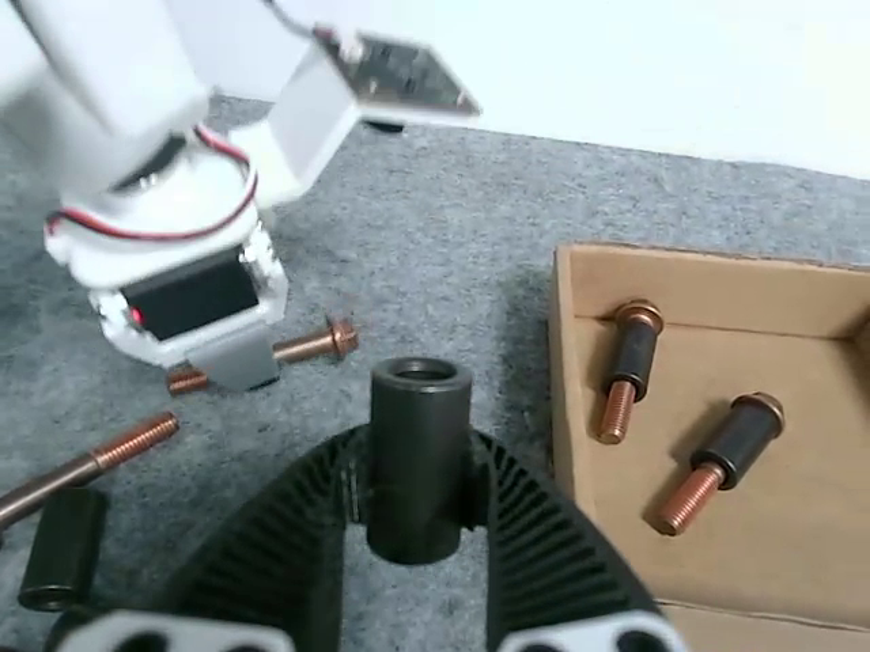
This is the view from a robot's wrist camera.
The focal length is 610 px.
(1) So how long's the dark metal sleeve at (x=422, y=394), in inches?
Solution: ~1.5 inches
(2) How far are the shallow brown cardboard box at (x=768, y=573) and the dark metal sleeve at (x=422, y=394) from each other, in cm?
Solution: ~16.0 centimetres
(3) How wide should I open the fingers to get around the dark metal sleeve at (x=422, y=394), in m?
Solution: ~0.018 metres
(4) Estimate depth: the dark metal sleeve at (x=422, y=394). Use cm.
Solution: ~10.8 centimetres
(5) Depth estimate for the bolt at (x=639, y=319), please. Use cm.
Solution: ~26.7 centimetres
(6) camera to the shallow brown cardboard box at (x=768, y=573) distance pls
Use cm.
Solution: ~20.2 centimetres
